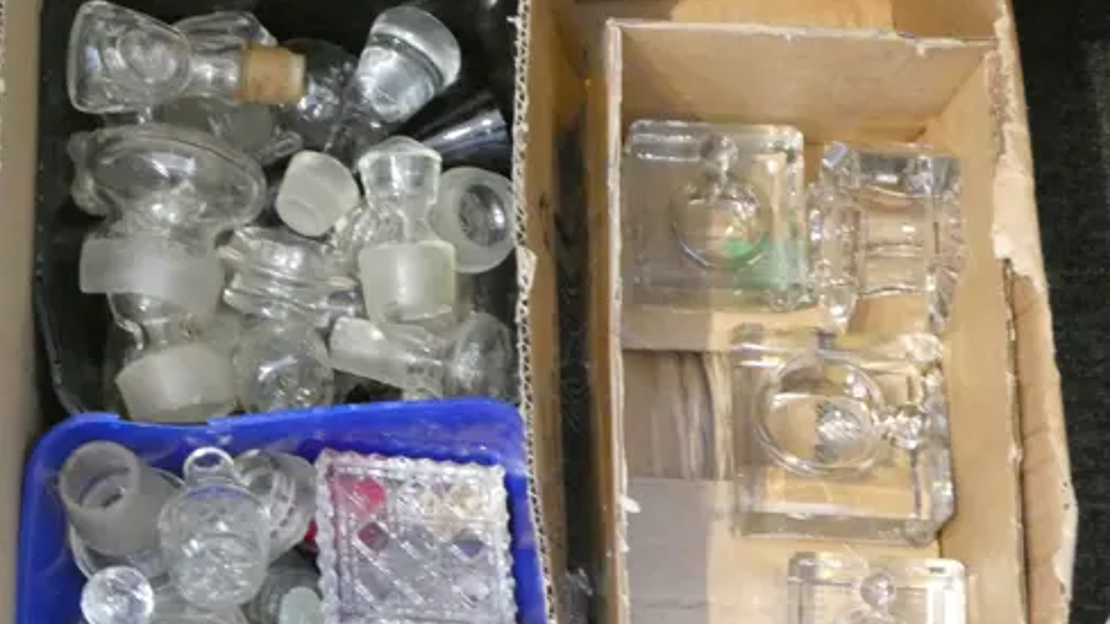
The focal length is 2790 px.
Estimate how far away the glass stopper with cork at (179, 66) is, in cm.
97.5
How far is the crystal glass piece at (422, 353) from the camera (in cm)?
95.4
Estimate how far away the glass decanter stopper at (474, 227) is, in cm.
97.8
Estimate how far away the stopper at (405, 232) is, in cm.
95.0
